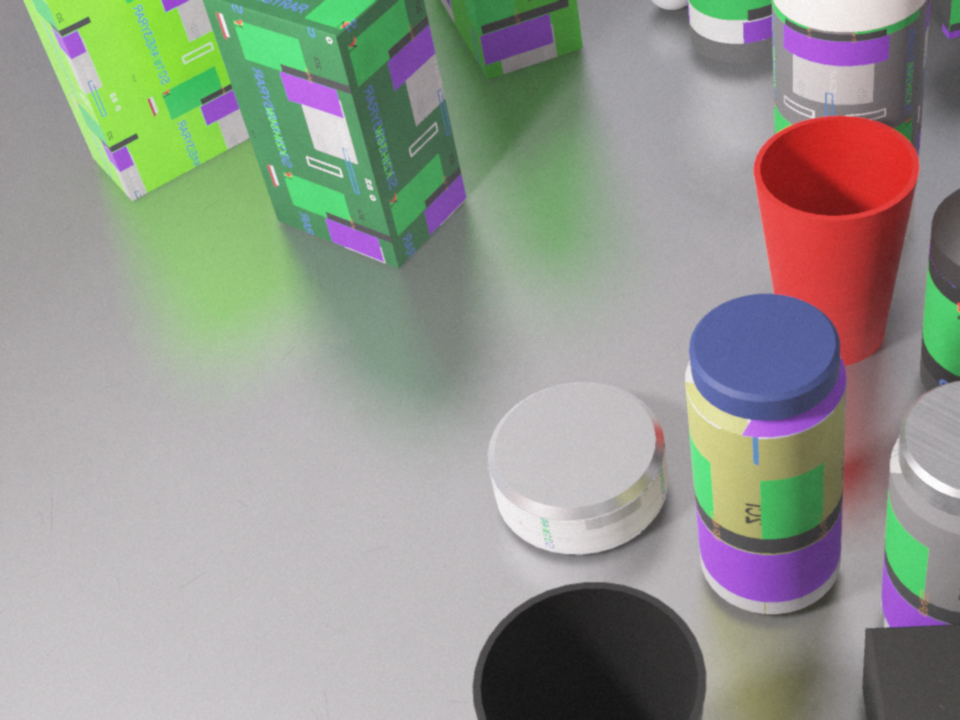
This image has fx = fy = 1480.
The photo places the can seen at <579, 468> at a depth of 694 mm.
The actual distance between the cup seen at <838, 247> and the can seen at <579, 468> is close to 158 mm.
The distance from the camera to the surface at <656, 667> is 573 mm.
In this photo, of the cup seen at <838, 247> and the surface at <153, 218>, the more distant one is the surface at <153, 218>.
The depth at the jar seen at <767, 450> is 575 mm.
